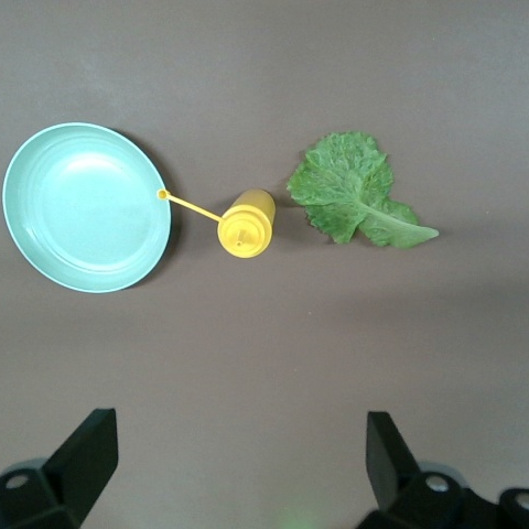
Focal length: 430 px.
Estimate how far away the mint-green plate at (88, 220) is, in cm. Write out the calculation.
True span: about 19.7 cm
Edges: (23, 144), (149, 270)
Apparent span = sqrt((149 - 23)^2 + (270 - 144)^2) = 178 px
Depth = focal length * true span / apparent span = 430 * 19.7 / 178 = 47.6 cm
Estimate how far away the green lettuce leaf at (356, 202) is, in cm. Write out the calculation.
True span: about 13.8 cm
Edges: (317, 144), (385, 245)
Apparent span = sqrt((385 - 317)^2 + (245 - 144)^2) = 122 px
Depth = focal length * true span / apparent span = 430 * 13.8 / 122 = 48.6 cm
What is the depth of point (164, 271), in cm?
53.7
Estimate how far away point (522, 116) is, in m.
0.466
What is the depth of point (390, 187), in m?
0.495
